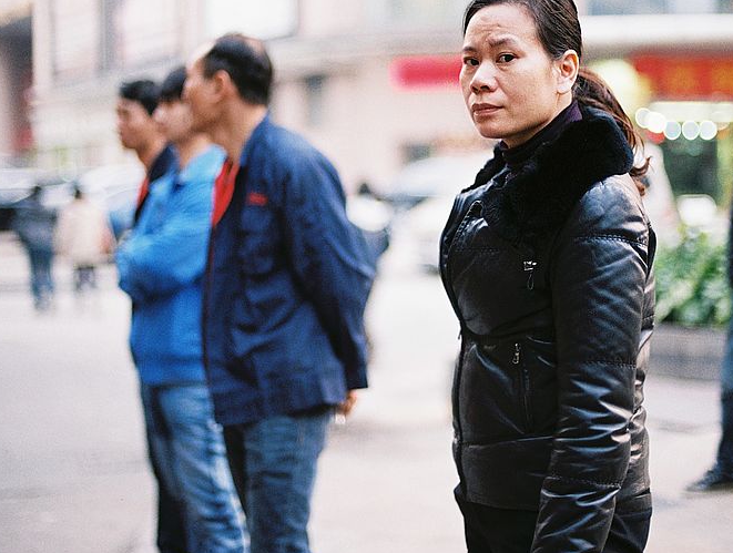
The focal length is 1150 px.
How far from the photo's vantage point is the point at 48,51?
19.7ft

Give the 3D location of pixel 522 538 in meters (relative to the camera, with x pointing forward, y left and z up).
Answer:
(2.12, -0.29, -0.49)

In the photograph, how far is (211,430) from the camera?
384cm

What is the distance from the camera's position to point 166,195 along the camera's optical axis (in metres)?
3.98

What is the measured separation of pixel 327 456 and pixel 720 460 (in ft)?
7.20

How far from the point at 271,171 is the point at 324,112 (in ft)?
91.8

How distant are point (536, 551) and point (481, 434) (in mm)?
260

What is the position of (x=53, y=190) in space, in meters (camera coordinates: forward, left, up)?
(10.93, 2.97, 0.82)

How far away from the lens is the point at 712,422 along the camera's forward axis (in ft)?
21.9

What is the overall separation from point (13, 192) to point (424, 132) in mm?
20717

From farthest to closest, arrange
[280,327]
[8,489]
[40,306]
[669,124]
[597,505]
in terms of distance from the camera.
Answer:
[669,124], [40,306], [8,489], [280,327], [597,505]

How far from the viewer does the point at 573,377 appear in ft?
6.35

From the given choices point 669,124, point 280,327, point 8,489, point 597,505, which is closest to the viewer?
point 597,505

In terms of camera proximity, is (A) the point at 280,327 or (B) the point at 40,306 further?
(B) the point at 40,306

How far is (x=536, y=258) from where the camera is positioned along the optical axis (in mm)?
2033

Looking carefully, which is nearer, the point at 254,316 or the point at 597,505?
the point at 597,505

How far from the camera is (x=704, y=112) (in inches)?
685

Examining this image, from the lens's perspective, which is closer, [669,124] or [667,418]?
[667,418]

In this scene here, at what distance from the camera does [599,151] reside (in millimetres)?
2043

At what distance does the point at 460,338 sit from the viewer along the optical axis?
229 centimetres

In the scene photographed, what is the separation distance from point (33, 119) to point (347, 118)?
80.4 ft

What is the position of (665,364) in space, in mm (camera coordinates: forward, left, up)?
(8125, -2129, -623)

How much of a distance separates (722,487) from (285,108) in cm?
2719
